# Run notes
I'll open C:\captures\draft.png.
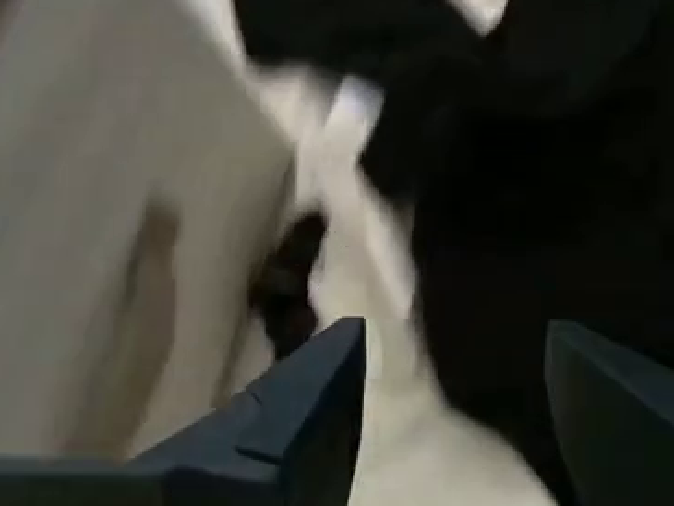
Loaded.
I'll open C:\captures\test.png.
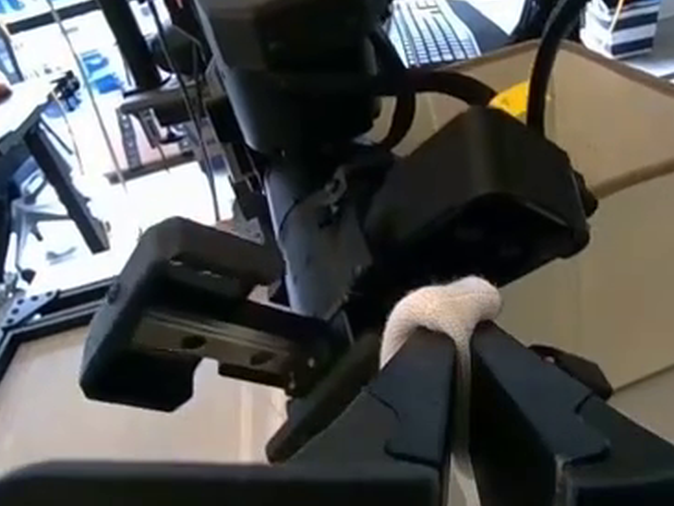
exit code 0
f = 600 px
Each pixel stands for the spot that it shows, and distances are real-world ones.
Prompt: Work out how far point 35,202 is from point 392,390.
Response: 289.7 centimeters

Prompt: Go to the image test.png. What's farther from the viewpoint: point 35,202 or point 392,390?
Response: point 35,202

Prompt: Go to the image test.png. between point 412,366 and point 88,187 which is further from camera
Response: point 88,187

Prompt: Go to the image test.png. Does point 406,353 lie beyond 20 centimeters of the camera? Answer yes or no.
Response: no

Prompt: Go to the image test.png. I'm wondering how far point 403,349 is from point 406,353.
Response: 0.2 centimeters

